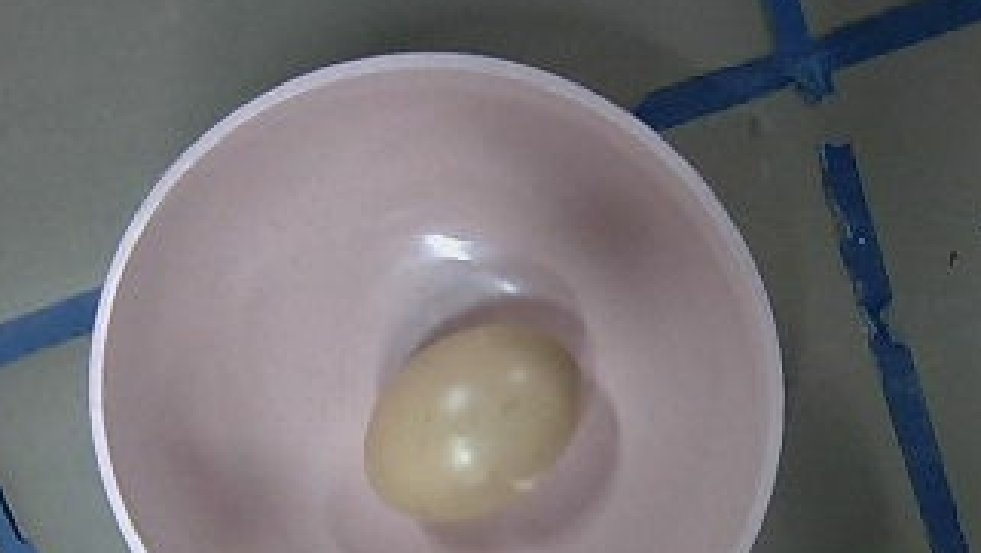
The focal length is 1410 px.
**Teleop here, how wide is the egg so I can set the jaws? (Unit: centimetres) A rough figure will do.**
Roughly 6 cm

